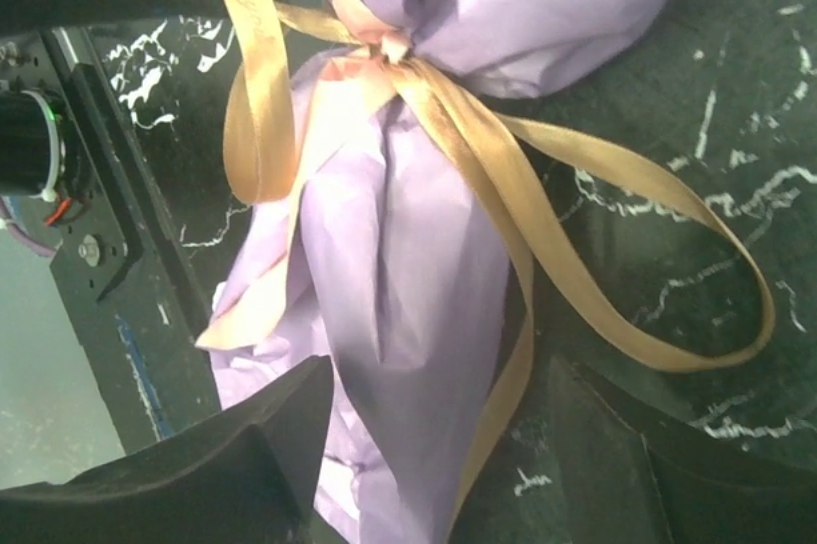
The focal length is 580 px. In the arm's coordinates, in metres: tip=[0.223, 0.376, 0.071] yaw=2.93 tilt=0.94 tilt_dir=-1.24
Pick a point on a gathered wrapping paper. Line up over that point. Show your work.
Gathered wrapping paper: at (381, 170)
Where the gripper would land: (454, 361)
Offset right in the image ≈ -0.012 m
Offset up in the image ≈ 0.050 m
Image right, in the arm's axes = (cos(yaw), sin(yaw)) = (cos(2.93), sin(2.93)) = (-0.978, 0.210)
Image up, in the arm's axes = (-sin(yaw), cos(yaw)) = (-0.210, -0.978)
Move = offset right × image right + offset up × image up = -0.012 × (-0.978, 0.210) + 0.050 × (-0.210, -0.978) = (0.001, -0.051) m
New position = tip + move = (0.223, 0.376) + (0.001, -0.051) = (0.224, 0.325) m
Distance to move = √(0.001² + (-0.051)²) = 0.051 m
Already lined up (within 0.02 m)? 0.051 ≥ 0.02, so no
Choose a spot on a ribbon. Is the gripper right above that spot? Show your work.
Ribbon: at (377, 74)
Where the gripper would land: (454, 361)
Offset right in the image ≈ -0.014 m
Offset up in the image ≈ 0.074 m
Image right, in the arm's axes = (cos(yaw), sin(yaw)) = (cos(2.93), sin(2.93)) = (-0.978, 0.210)
Image up, in the arm's axes = (-sin(yaw), cos(yaw)) = (-0.210, -0.978)
Move = offset right × image right + offset up × image up = -0.014 × (-0.978, 0.210) + 0.074 × (-0.210, -0.978) = (-0.002, -0.075) m
New position = tip + move = (0.223, 0.376) + (-0.002, -0.075) = (0.221, 0.301) m
Distance to move = √((-0.002)² + (-0.075)²) = 0.075 m
Lined up (within 0.02 m)? 0.075 ≥ 0.02, so no
